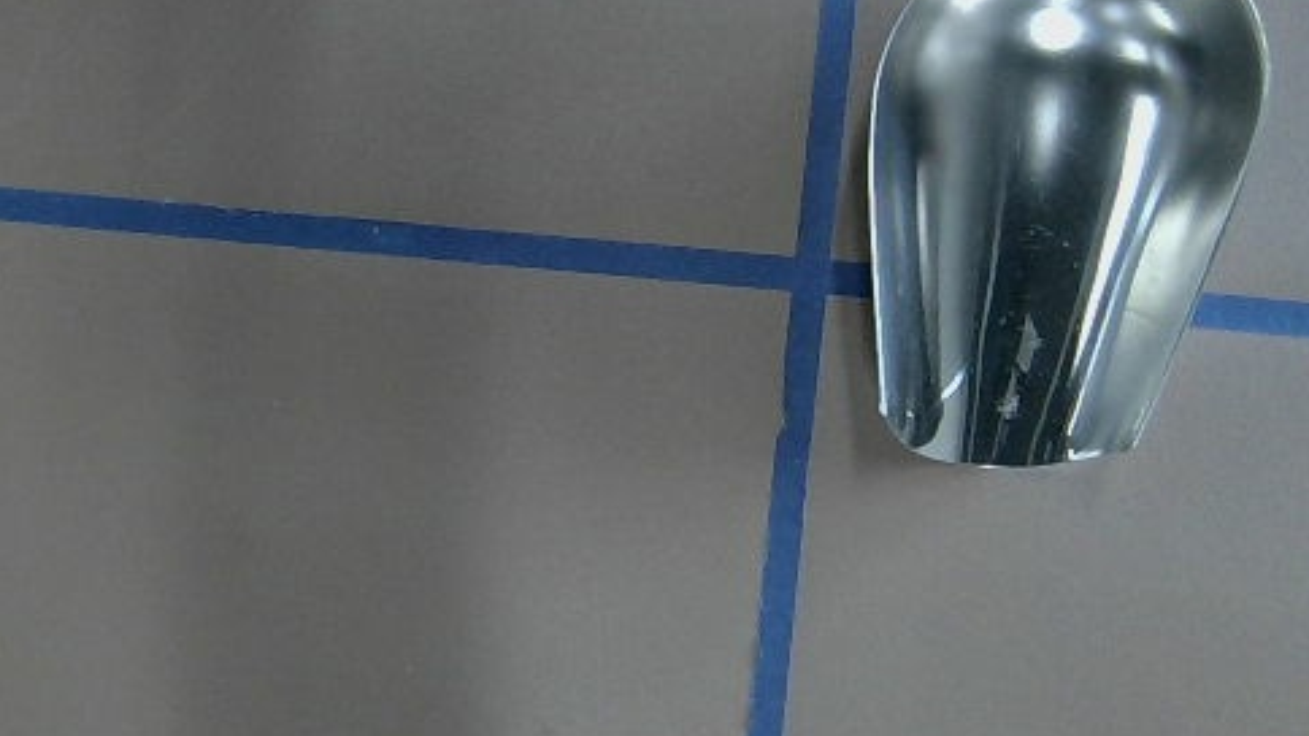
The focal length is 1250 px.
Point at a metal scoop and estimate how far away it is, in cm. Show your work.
Pixel: (1066, 98)
Edge pixels: (896, 28), (1245, 159)
Apparent size = sqrt((1245 - 896)^2 + (159 - 28)^2) = 373 px
Real size: about 9.4 cm
Distance from the camera = focal length * real size / apparent size = 1250 * 9.4 / 373 = 31.5 cm
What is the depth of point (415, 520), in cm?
36.4
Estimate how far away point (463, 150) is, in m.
0.362
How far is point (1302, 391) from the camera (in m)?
0.351
